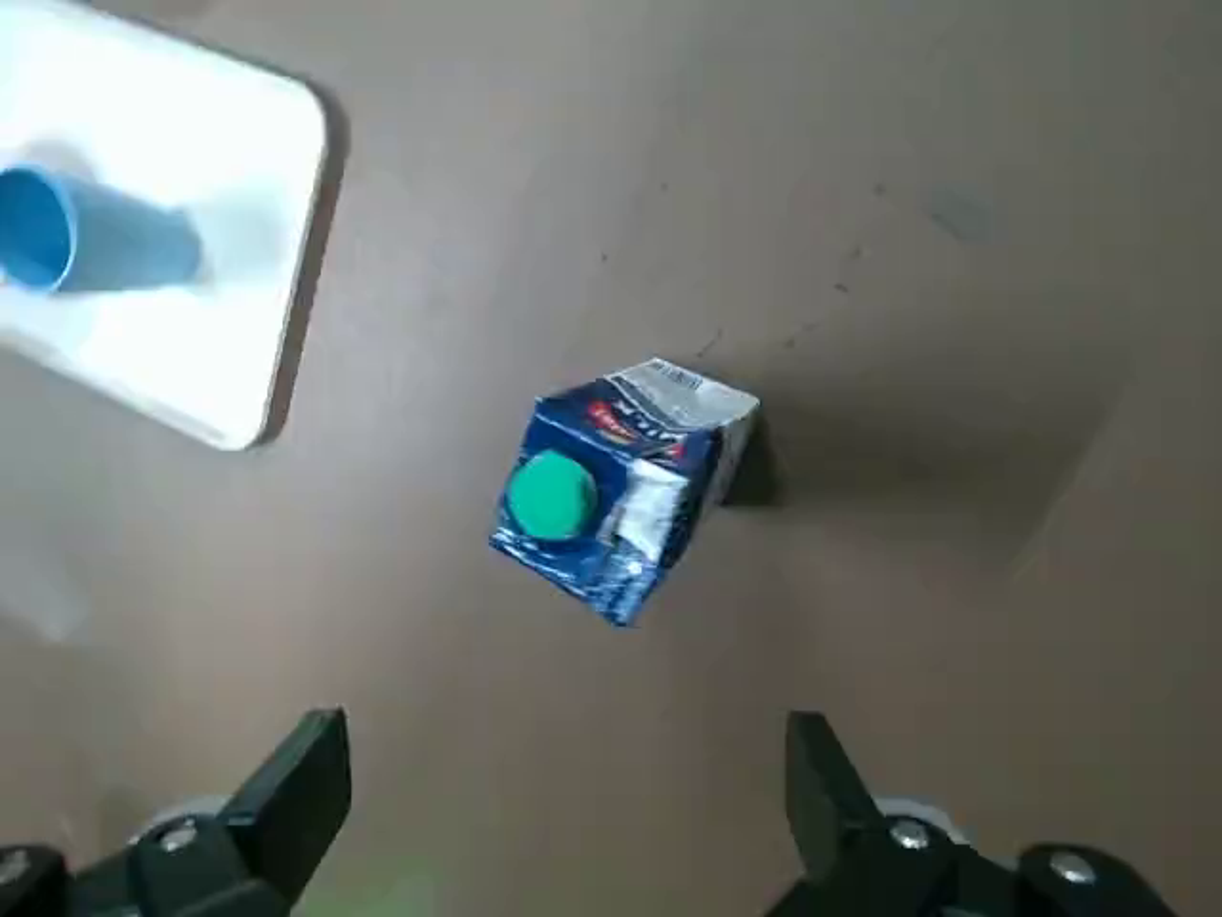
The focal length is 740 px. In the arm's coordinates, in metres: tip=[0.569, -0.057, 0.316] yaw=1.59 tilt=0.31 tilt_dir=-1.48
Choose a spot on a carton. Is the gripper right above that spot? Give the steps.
Carton: pixel (619, 490)
Spot straight below the gripper: (757, 481)
Gap right in the picture ≈ -0.030 m
Gap up in the picture ≈ 0.026 m
Picture right, in the arm's axes = (cos(yaw), sin(yaw)) = (cos(1.59), sin(1.59)) = (-0.019, 1.000)
Picture up, in the arm's axes = (-sin(yaw), cos(yaw)) = (-1.000, -0.019)
Move = gap right × picture right + gap up × picture up = -0.030 × (-0.019, 1.000) + 0.026 × (-1.000, -0.019) = (-0.025, -0.030) m
Goal = tip + move = (0.569, -0.057) + (-0.025, -0.030) = (0.544, -0.087) m
Distance to move = √((-0.025)² + (-0.030)²) = 0.039 m
Lined up (within 0.02 m)? 0.039 ≥ 0.02, so no
